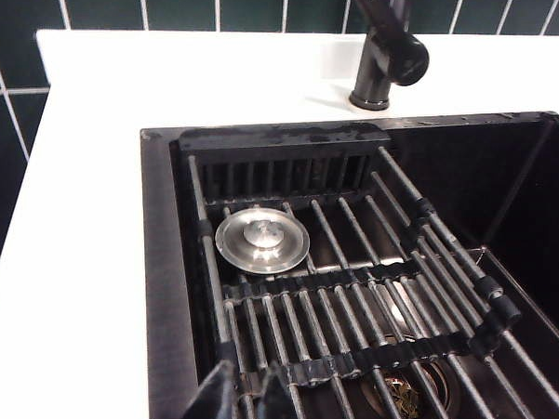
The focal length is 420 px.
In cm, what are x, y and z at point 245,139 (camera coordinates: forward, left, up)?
(40.1, 3.3, 6.6)

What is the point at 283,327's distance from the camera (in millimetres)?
338

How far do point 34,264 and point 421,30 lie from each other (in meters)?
0.517

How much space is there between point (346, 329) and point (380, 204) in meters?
0.154

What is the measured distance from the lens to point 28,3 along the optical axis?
423 mm

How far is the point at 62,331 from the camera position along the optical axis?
9.26 inches

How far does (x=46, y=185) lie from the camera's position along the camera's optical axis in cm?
33.5

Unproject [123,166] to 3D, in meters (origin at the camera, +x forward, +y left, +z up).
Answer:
(0.363, 0.132, 0.036)

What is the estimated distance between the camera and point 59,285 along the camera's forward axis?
0.852ft

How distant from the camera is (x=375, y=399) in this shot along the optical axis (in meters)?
0.432

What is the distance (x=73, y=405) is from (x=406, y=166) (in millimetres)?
402

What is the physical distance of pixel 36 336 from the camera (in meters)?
0.232

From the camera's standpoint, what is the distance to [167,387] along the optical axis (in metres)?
0.213

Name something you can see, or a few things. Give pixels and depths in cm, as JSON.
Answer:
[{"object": "rack", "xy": [357, 294], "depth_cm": 35.9}, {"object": "round metal drain stopper", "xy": [262, 240], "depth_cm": 37.5}]

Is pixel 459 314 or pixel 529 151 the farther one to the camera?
pixel 529 151

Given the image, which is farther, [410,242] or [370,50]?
[370,50]

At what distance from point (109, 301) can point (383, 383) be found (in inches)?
7.62

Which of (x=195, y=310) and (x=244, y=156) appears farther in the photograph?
(x=244, y=156)
